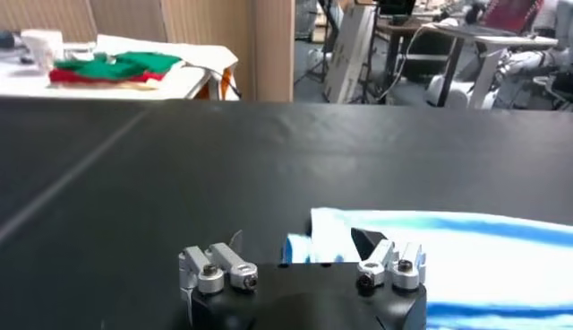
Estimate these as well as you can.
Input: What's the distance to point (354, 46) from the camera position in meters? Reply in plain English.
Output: The camera's distance to point (354, 46) comes out to 2.33 m.
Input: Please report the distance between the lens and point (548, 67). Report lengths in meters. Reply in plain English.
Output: Relative to the camera, point (548, 67) sits at a depth of 1.67 m.
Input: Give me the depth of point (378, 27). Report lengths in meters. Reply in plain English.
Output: The depth of point (378, 27) is 2.16 m.
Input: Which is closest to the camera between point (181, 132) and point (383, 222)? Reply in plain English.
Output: When point (181, 132) and point (383, 222) are compared by distance to the camera, the closer is point (383, 222).
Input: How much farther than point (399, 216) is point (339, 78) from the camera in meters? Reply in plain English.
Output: The depth offset of point (339, 78) relative to point (399, 216) is 2.35 m.
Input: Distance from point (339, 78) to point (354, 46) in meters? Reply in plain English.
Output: The straight-line distance between point (354, 46) and point (339, 78) is 0.35 m.
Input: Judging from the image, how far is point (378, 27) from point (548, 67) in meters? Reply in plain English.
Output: Between point (378, 27) and point (548, 67), the distance is 1.06 m.
